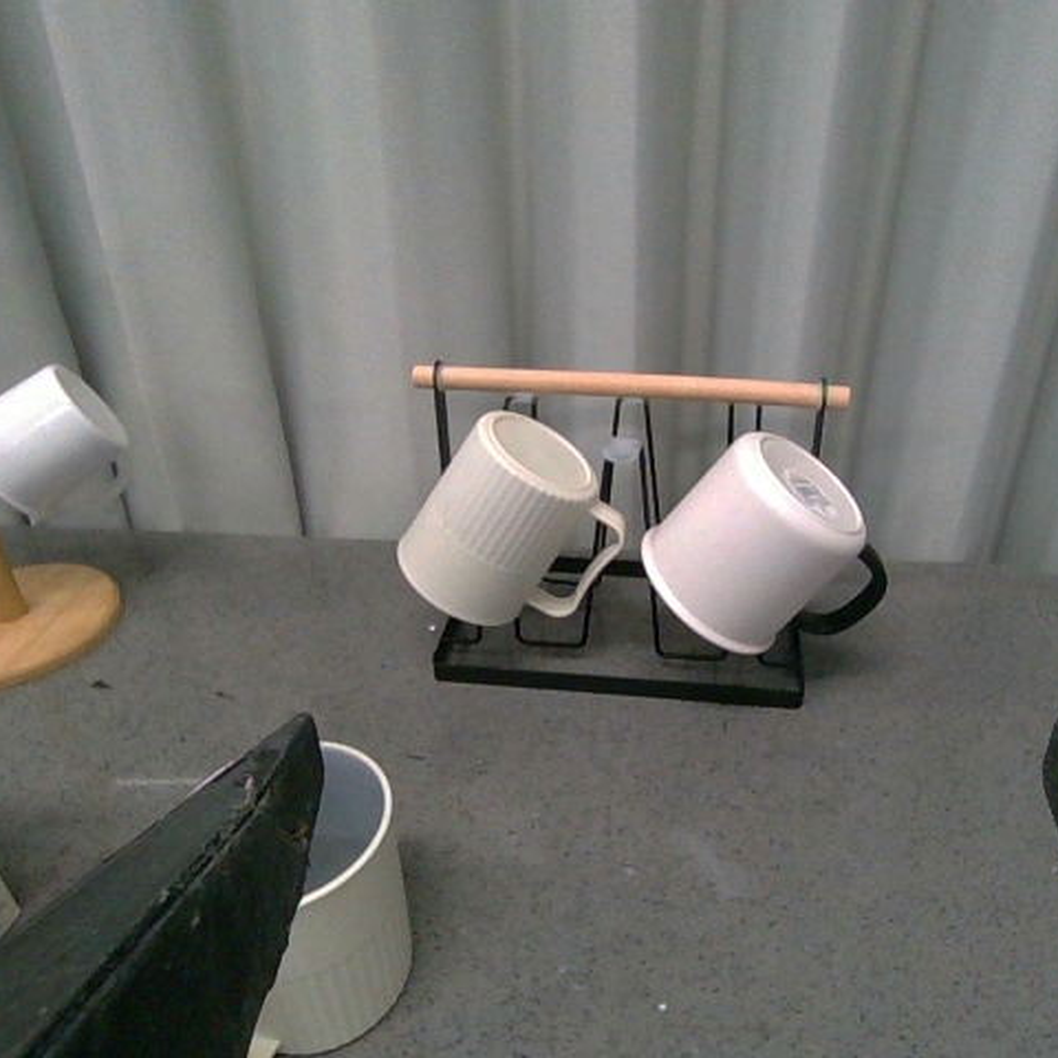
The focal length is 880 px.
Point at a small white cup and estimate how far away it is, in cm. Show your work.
Pixel: (47, 439)
Edges: (11, 389), (69, 493)
Size in the image = √((69 - 11)² + (493 - 389)²) = 119 px
Actual size ≈ 6.7 cm
Depth = focal length · actual size / size in the image = 880 · 6.7 / 119 = 49.5 cm
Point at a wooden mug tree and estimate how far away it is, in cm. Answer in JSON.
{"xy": [12, 627], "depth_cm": 57.5}
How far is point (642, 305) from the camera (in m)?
0.589
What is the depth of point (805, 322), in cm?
59.0
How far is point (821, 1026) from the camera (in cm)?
35.5
